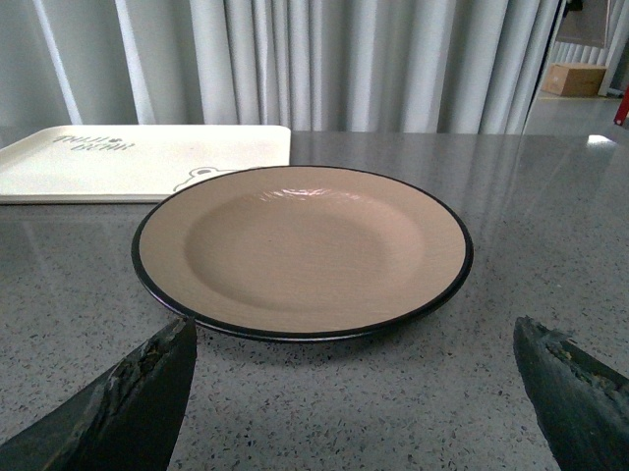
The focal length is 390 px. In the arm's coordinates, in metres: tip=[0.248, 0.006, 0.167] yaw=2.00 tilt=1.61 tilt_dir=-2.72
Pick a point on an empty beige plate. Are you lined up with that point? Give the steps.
Empty beige plate: at (304, 245)
Spot straight below the gripper: below the image
Offset right in the image ~ -0.018 m
Offset up in the image ~ 0.198 m
Image right, in the arm's axes = (cos(yaw), sin(yaw)) = (cos(2.00), sin(2.00)) = (-0.416, 0.909)
Image up, in the arm's axes = (-sin(yaw), cos(yaw)) = (-0.909, -0.416)
Move = offset right * image right + offset up * image up = -0.018 * (-0.416, 0.909) + 0.198 * (-0.909, -0.416) = (-0.172, -0.099) m
New position = tip + move = (0.248, 0.006) + (-0.172, -0.099) = (0.076, -0.093) m
Distance to move = sqrt((-0.172)**2 + (-0.099)**2) = 0.198 m
Lined up (within 0.02 m)? 0.198 >= 0.02, so no
